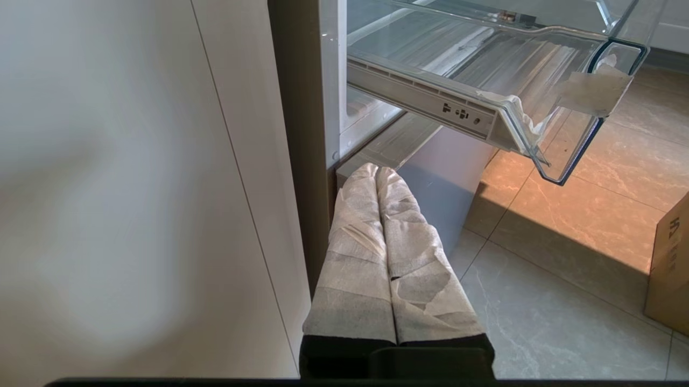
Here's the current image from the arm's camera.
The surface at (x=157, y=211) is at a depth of 10.6in.
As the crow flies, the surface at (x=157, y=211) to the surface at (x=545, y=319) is 46.6in.
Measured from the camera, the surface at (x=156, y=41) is 8.5in away.
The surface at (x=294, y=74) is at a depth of 13.3in.
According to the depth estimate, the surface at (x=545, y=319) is 42.7in from the camera.
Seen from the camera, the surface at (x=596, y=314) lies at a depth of 42.9in.
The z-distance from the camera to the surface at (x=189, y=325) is 14.3in.
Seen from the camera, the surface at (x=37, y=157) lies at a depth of 7.5in.
